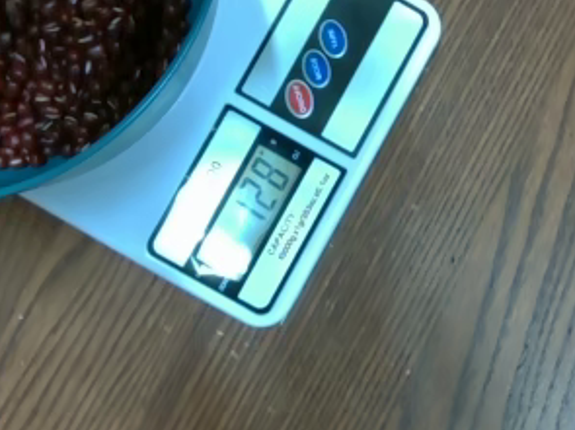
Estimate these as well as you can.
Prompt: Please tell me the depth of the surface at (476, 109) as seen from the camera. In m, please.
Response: 0.271 m

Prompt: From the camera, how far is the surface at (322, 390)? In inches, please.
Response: 10.4 in

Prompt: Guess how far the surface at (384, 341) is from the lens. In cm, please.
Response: 26.5 cm

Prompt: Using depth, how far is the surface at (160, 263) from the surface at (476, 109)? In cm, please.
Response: 14.8 cm

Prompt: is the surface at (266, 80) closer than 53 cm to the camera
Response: yes

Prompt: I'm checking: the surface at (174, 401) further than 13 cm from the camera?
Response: yes

